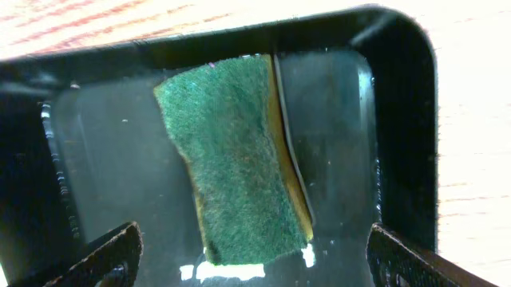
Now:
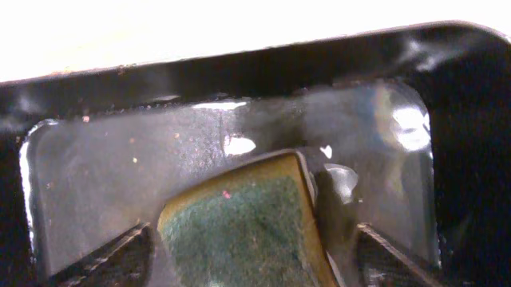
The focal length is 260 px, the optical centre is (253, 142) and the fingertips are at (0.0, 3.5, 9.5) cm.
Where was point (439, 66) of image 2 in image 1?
[376, 37]
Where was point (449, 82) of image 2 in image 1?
[383, 49]
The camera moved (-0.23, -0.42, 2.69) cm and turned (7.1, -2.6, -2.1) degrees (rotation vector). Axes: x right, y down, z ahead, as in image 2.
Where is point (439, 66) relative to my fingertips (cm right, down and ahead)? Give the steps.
Same point in image 1: (376, 37)
Lens distortion: small
With the camera's turn undone = (376, 37) rotated by (-7.1, 2.6, 2.1) degrees = (389, 76)
Shift in x = 389 − 439 = -50 px
Pixels from centre = 389 − 253 = 136 px
Depth = (focal length × move right − pixels from centre × move ahead) / shift = (260 × (-0.23) − 136 × 2.69) / (-50) = (-59.8 − 365.84) / (-50) = -425.64 / (-50) = 8.5 cm
Right of the camera = (x − centre x) × depth / focal length = (439 − 253) × 8.5 / 260 = 6.1 cm
Down from the camera = (y − centre y) × depth / focal length = (66 − 142) × 8.5 / 260 = -2.5 cm
Offset = (right, down, depth) − fingertips = (6.1, -2.5, 8.5) − (0.0, 3.5, 9.5) = (6.1, -6.0, -1.0) cm
Would closing now pinch that exact spot? no
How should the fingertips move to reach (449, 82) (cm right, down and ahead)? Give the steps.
Same point in image 1: (383, 49)
Lens distortion: small
With the camera's turn undone = (383, 49) rotated by (-7.1, 2.6, 2.1) degrees = (396, 87)
Shift in x = 396 − 449 = -53 px
Pixels from centre = 396 − 253 = 143 px
Depth = (focal length × move right − pixels from centre × move ahead) / shift = (260 × (-0.23) − 143 × 2.69) / (-53) = (-59.8 − 384.67) / (-53) = -444.47 / (-53) = 8.4 cm
Right of the camera = (x − centre x) × depth / focal length = (449 − 253) × 8.4 / 260 = 6.3 cm
Down from the camera = (y − centre y) × depth / focal length = (82 − 142) × 8.4 / 260 = -1.9 cm
Offset = (right, down, depth) − fingertips = (6.3, -1.9, 8.4) − (0.0, 3.5, 9.5) = (6.3, -5.4, -1.1) cm
Would closing now pinch that exact spot? no
